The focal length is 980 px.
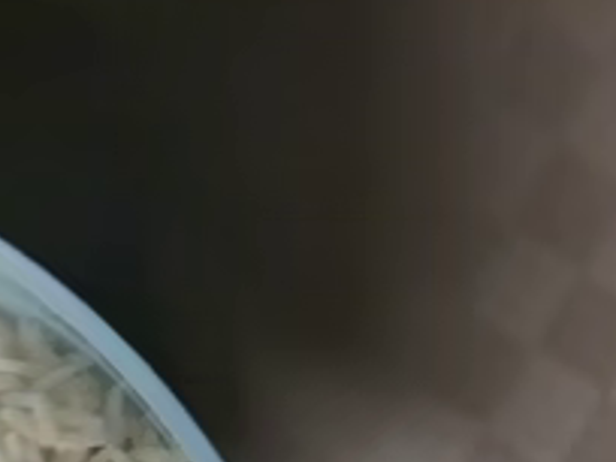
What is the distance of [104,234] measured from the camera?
122 millimetres

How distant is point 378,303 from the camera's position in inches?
4.96

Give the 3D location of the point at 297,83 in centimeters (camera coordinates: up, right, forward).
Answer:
(1.8, -0.1, 12.5)

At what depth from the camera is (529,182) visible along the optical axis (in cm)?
12.8

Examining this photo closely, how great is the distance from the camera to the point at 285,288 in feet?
0.409

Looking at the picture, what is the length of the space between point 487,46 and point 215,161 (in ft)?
0.121

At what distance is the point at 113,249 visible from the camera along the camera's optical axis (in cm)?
12.3

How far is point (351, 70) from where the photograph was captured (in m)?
0.126

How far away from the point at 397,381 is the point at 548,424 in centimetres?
2.1

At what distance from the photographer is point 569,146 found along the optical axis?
0.421 feet

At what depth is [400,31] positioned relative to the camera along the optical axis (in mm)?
126

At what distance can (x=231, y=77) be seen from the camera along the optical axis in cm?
12.4

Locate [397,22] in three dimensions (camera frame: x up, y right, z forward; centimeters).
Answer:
(2.5, 1.1, 12.6)

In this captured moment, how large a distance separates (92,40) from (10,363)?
42 mm

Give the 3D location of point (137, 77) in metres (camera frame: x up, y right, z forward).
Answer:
(0.018, -0.021, 0.123)

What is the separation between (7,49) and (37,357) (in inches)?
1.57

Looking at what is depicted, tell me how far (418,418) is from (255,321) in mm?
25

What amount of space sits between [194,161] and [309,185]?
1.5 centimetres
